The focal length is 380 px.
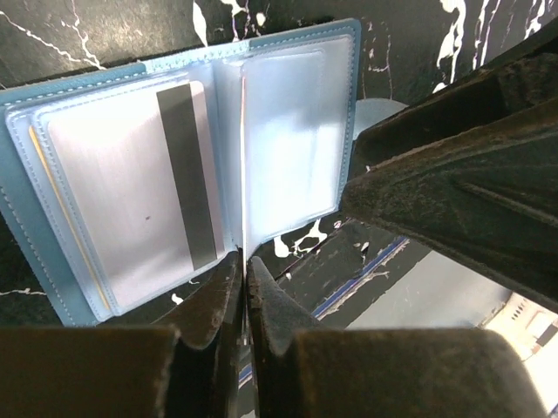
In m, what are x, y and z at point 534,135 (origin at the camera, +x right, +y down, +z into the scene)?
(0.062, -0.018, 0.096)

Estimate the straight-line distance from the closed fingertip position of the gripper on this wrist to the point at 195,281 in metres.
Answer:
0.054

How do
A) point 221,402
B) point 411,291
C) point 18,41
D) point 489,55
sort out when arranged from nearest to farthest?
point 221,402, point 18,41, point 489,55, point 411,291

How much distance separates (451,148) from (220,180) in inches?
3.82

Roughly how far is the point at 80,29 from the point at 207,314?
95 mm

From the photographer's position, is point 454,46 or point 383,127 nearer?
point 383,127

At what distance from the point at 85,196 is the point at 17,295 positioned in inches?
1.89

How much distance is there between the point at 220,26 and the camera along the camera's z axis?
139 millimetres

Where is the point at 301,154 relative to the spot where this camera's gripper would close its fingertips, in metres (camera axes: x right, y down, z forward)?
(0.025, -0.046, 0.042)

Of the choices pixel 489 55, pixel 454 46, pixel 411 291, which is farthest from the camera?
pixel 411 291

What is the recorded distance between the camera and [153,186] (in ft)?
0.489

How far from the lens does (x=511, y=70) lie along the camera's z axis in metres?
0.130

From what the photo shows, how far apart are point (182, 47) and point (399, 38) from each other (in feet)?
0.414

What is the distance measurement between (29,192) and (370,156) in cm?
12.9

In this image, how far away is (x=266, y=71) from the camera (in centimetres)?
15.7

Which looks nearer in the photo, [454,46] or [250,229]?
[250,229]

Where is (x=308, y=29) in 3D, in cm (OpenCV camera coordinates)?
(1.2, -7.8, 16.4)

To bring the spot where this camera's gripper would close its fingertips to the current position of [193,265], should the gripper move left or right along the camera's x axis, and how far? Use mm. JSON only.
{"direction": "left", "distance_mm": 28}

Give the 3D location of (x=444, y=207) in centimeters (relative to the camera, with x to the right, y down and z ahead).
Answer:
(5.0, 0.0, 11.7)

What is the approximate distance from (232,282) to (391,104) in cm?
16.6

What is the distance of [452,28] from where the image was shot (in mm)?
231

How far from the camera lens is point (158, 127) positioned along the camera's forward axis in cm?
13.9

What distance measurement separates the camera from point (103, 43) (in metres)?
0.117

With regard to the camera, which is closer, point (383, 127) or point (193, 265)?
point (383, 127)

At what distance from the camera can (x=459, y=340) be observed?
34 mm

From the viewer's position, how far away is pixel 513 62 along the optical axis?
12.9cm

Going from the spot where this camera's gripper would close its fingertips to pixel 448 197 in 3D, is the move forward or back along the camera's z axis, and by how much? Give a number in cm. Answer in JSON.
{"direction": "back", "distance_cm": 3.4}
